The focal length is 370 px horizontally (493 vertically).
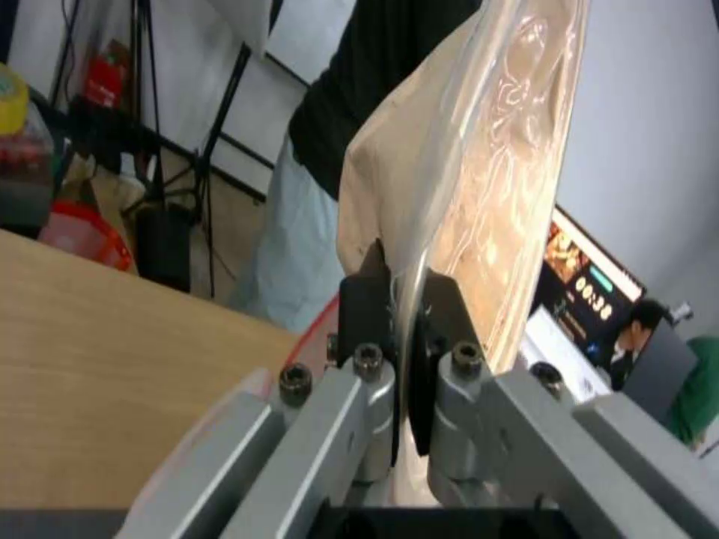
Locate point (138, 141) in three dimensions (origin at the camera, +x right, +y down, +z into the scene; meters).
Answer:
(-1.079, -0.478, 1.772)

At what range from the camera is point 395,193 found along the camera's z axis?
130 mm

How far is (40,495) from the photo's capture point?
0.30m

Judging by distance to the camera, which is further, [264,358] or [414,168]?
[264,358]

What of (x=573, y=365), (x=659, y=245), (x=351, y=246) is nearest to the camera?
(x=351, y=246)

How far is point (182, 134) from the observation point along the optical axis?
265.5 centimetres

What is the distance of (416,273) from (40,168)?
2.614 ft

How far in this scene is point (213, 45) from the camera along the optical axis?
2.49 meters

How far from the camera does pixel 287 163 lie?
0.96 meters

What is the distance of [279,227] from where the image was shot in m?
0.96

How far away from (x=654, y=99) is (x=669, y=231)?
107.5 centimetres

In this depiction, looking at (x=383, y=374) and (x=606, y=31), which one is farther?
(x=606, y=31)

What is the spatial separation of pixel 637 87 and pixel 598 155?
0.46 meters

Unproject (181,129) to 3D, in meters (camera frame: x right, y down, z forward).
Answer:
(-1.290, -0.782, 2.647)

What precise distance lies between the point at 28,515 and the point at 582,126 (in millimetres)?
3544

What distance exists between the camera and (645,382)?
1448 mm

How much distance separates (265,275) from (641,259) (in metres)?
4.04

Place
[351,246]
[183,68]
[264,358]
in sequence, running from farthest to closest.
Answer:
[183,68] > [264,358] > [351,246]

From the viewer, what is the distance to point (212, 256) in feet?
6.21

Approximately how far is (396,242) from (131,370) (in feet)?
1.39

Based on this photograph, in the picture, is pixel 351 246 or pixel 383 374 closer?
pixel 383 374

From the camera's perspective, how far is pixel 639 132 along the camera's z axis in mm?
3114

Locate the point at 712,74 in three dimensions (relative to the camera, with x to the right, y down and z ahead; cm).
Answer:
(291.4, -121.3, 295.2)
